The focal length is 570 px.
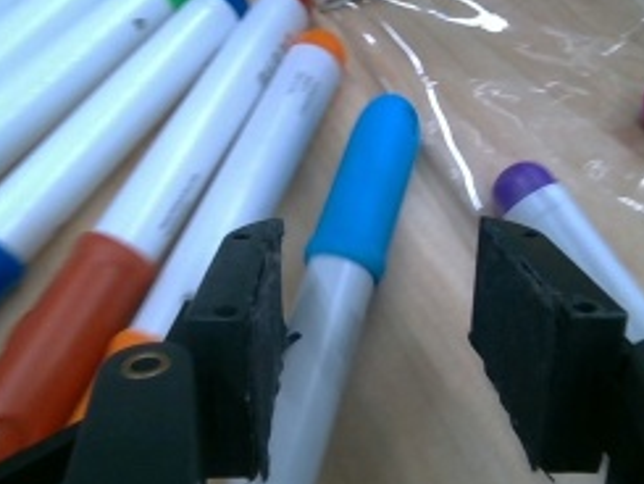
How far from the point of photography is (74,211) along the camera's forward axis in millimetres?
125

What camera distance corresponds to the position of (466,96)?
0.15 m

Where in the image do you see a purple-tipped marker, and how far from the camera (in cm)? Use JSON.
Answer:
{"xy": [553, 211], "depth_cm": 12.1}

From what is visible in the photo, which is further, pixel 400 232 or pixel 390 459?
pixel 400 232

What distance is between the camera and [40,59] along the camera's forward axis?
133 mm

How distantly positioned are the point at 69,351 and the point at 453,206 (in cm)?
8.9

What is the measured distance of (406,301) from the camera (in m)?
0.13

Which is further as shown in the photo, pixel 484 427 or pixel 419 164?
pixel 419 164

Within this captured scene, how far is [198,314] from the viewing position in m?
0.07

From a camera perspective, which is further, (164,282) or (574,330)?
(164,282)

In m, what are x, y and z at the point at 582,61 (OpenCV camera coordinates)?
(0.075, -0.052, 0.162)

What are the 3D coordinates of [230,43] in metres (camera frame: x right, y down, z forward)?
(-0.023, -0.049, 0.139)

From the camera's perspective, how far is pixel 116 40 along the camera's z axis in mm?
139

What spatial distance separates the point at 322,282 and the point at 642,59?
0.409 ft

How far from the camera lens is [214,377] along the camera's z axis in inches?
2.64

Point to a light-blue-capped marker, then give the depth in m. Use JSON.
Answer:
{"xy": [361, 198], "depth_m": 0.117}

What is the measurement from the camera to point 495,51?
0.528ft

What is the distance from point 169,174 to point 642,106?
0.13m

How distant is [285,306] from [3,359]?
0.171 ft
